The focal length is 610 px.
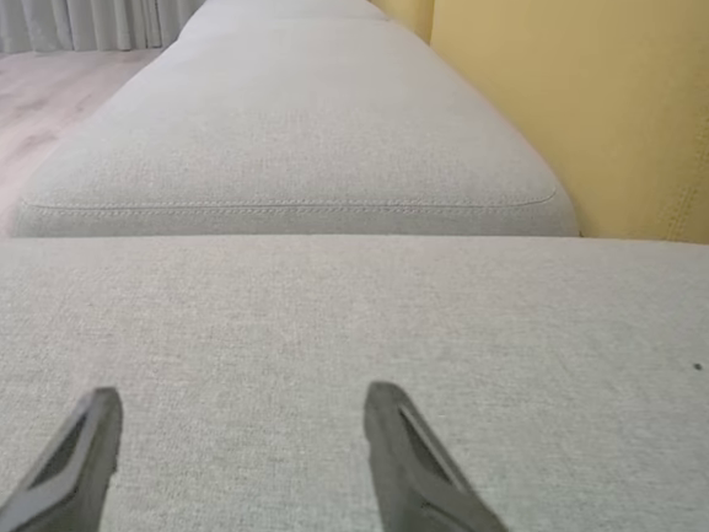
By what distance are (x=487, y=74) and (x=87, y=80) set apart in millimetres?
2242

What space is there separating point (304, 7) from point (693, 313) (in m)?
1.51

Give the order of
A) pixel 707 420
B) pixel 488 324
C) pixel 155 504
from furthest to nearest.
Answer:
pixel 488 324 > pixel 707 420 > pixel 155 504

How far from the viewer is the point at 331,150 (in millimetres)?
619

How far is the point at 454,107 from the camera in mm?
778

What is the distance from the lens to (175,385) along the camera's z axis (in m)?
0.24

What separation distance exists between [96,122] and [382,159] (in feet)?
1.21

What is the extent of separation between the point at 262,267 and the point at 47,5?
372.9cm

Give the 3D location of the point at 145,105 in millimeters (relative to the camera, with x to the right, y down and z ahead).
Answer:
(-256, -199, 746)

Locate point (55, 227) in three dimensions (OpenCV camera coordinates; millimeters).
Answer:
(-280, -39, 543)

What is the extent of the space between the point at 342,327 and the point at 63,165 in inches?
17.58

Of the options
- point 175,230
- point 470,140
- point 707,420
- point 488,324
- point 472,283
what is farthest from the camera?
point 470,140

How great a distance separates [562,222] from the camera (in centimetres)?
60.7

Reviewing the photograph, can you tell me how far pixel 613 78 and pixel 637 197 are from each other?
11.9 centimetres

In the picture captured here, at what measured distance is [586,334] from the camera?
302 mm

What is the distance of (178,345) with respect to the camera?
0.26 metres

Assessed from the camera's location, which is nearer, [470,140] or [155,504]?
[155,504]

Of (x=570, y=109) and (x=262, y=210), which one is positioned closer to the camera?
(x=262, y=210)

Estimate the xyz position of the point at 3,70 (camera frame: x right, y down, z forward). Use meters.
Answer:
(-1.749, -0.998, 2.921)

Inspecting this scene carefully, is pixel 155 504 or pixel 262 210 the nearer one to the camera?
pixel 155 504

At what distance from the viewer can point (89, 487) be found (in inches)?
3.13

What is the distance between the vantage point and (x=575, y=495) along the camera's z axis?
0.21 m

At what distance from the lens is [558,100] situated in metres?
0.76
